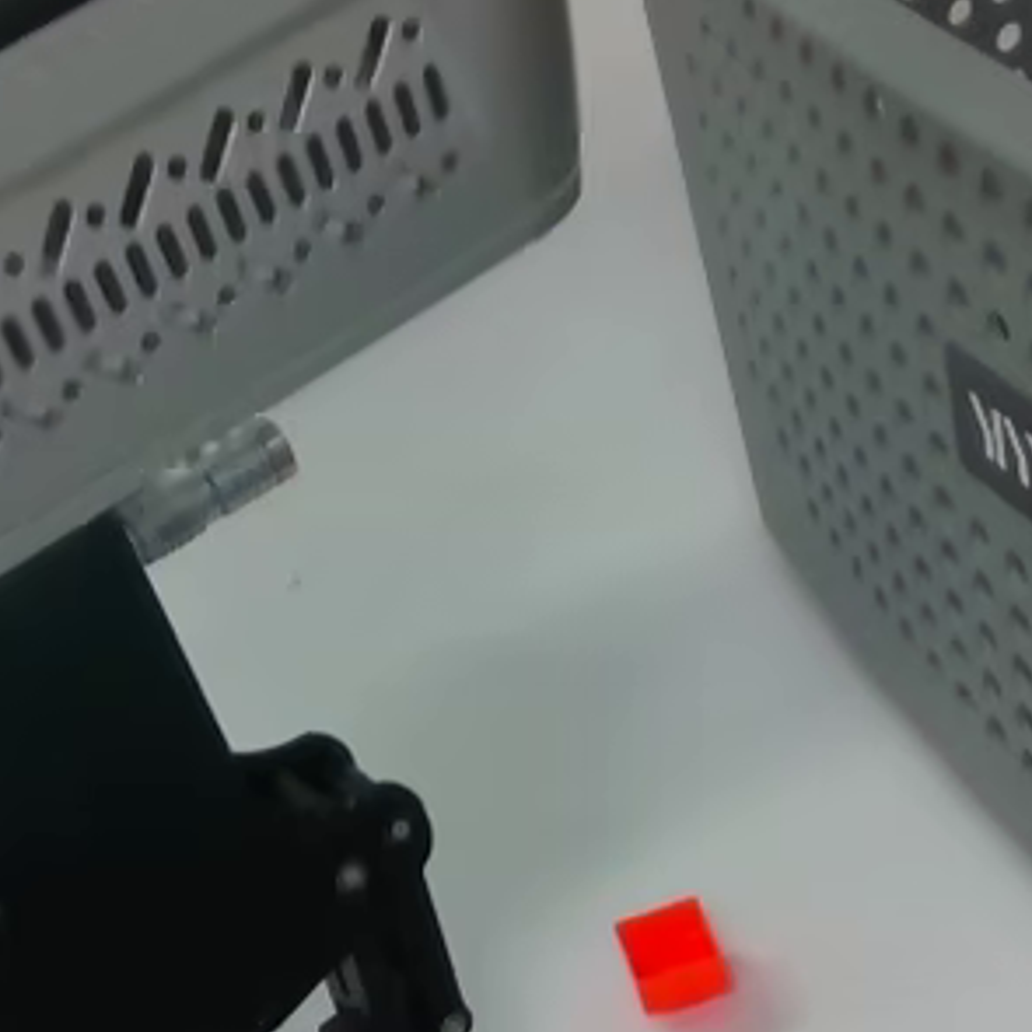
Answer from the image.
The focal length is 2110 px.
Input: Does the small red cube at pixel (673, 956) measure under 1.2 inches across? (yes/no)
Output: yes
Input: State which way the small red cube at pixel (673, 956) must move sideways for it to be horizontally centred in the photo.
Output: left
